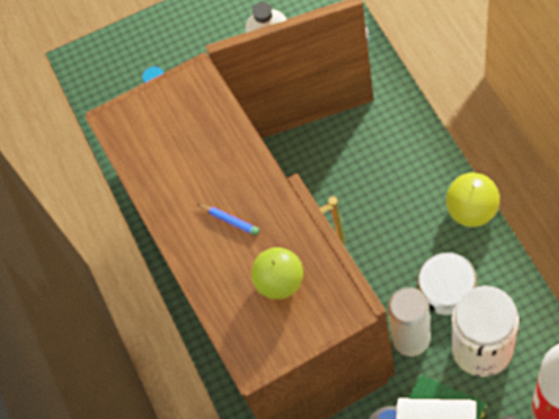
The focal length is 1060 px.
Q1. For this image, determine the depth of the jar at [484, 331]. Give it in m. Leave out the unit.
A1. 1.35

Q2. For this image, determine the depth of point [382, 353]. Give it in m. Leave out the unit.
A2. 1.36

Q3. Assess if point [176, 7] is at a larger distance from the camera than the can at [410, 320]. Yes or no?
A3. Yes.

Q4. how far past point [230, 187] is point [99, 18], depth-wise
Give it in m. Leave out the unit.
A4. 1.39

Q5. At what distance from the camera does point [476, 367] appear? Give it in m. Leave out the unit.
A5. 1.43

